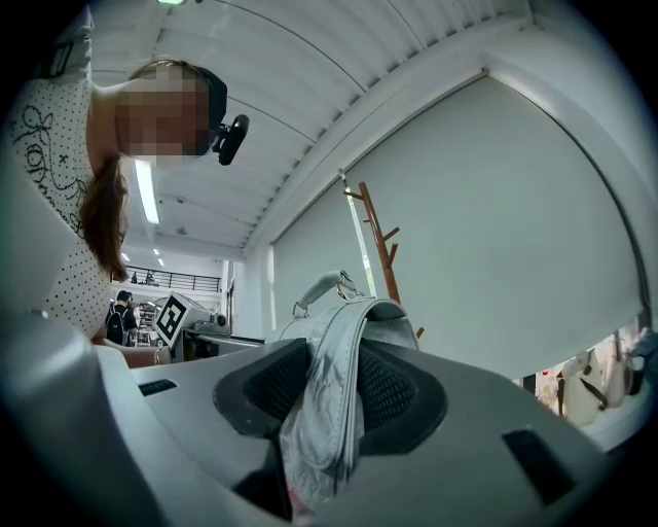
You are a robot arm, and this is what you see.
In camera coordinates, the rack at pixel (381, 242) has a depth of 0.6 m.
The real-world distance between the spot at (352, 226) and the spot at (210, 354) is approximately 1.3 m.
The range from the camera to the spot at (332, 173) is 1.6 m.
